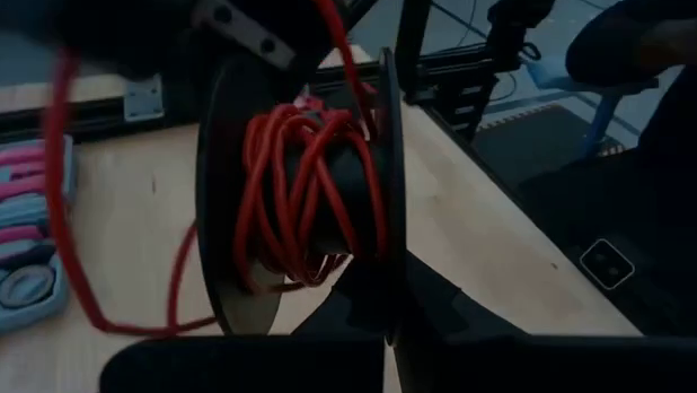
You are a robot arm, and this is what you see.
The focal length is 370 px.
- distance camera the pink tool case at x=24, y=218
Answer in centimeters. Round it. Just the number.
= 38
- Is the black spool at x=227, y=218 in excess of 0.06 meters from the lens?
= yes
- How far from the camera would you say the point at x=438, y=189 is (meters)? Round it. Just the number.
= 0.48
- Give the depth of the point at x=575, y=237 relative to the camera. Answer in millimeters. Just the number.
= 423
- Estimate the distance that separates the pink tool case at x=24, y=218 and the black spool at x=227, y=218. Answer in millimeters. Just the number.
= 412
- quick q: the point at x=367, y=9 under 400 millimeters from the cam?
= no
